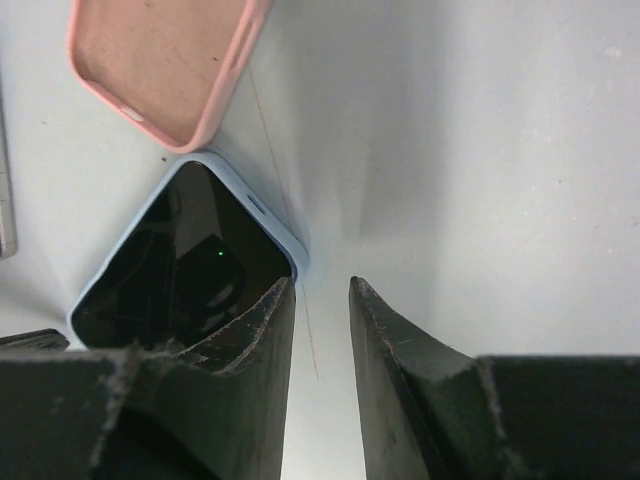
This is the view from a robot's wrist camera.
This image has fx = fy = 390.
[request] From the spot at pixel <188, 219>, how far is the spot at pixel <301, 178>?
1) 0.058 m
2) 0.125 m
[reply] 1
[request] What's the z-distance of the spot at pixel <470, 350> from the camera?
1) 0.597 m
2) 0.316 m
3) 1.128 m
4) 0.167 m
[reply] 4
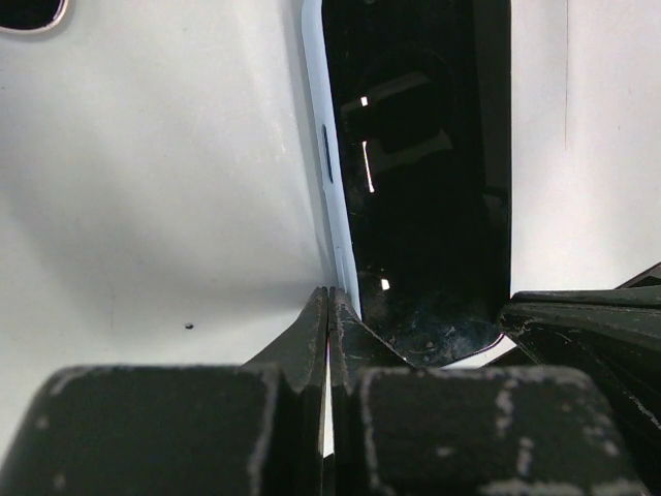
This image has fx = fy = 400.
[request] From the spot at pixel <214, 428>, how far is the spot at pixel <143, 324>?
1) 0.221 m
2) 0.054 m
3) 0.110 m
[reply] 3
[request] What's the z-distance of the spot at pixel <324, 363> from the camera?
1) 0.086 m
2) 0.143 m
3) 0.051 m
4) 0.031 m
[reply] 1
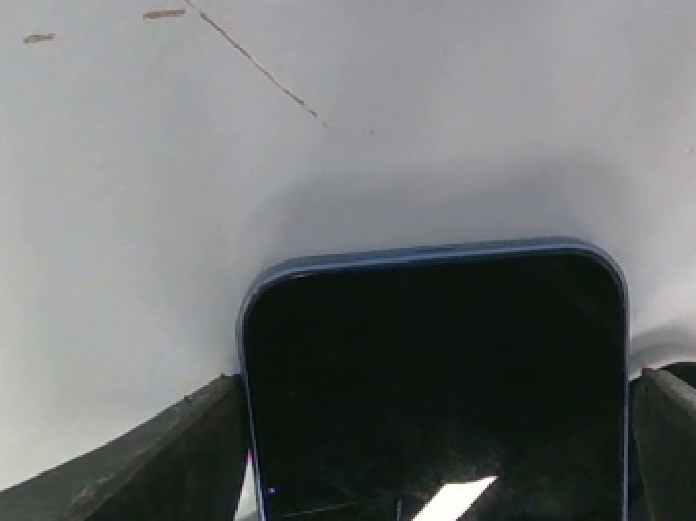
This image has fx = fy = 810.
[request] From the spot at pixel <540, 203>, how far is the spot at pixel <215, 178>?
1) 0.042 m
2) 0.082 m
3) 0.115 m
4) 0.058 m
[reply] 4
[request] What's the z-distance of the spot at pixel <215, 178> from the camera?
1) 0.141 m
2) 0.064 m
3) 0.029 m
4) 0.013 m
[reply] 1
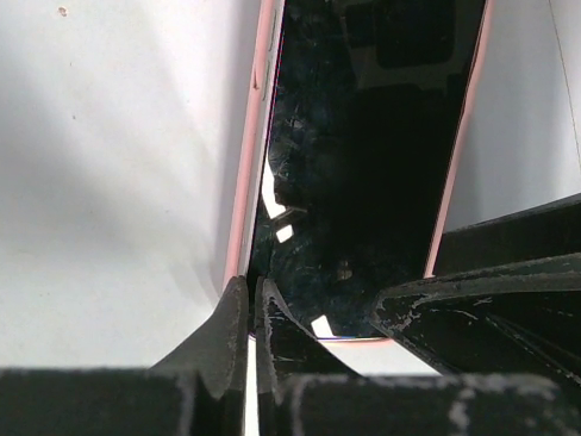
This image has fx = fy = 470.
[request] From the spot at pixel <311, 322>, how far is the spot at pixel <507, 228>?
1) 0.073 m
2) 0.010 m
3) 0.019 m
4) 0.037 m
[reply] 1
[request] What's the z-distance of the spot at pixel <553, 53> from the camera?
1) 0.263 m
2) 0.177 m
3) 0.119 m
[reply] 2
